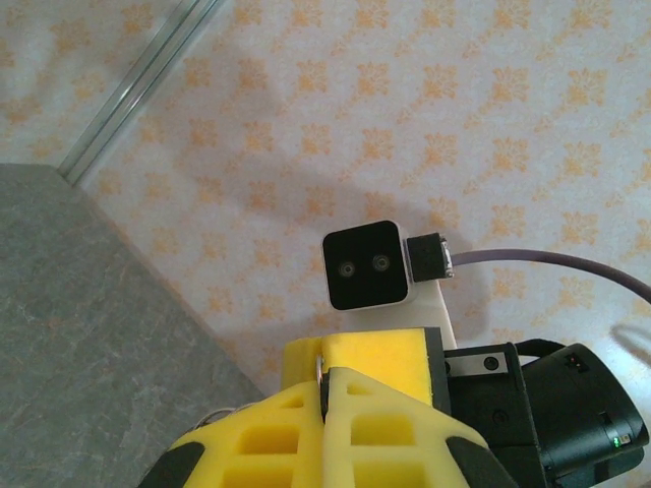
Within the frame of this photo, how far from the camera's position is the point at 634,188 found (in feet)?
1.766

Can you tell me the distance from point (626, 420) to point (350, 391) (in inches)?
7.47

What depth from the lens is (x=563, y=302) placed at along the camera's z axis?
1.910ft

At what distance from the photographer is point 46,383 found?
40.9 cm

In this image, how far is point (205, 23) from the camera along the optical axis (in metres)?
0.616

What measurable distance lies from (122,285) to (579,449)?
580 millimetres

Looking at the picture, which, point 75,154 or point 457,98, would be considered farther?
point 75,154

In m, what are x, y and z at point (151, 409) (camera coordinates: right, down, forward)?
(-0.204, 0.198, 0.479)

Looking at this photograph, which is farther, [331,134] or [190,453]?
[331,134]

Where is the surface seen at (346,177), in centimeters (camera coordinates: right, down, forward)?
(4.0, -10.4, 61.7)

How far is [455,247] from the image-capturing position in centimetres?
60.1

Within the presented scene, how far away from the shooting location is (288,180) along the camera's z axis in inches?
25.04

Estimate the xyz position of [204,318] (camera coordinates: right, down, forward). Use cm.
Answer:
(-20.5, 13.1, 70.7)

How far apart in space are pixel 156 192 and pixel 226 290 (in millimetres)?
207

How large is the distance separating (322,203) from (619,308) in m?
0.458

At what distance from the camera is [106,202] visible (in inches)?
27.97

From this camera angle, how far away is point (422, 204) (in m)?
0.601

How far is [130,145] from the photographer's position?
68.1 cm

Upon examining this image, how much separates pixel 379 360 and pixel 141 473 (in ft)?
1.390

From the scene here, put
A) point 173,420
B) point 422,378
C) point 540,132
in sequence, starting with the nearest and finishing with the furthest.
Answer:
1. point 422,378
2. point 173,420
3. point 540,132

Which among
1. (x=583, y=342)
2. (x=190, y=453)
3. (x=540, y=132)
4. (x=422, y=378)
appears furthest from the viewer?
(x=583, y=342)

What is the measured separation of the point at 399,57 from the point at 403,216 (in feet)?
0.752

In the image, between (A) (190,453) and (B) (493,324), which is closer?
(A) (190,453)
